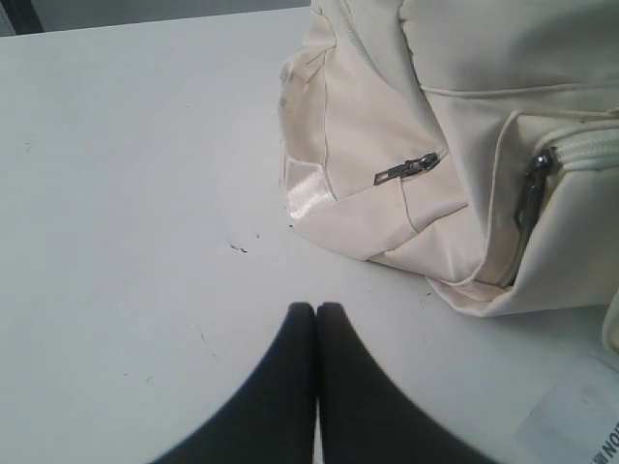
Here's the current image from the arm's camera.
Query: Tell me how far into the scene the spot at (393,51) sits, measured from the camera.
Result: Approximately 0.198 m
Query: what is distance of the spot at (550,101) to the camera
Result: Approximately 0.176 m
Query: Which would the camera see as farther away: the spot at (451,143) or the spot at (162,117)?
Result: The spot at (162,117)
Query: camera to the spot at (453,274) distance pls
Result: Approximately 0.247 m
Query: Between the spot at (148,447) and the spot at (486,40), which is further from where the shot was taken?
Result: The spot at (148,447)
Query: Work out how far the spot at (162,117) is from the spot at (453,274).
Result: Approximately 0.326 m
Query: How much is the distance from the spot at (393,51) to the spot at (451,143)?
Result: Approximately 0.045 m
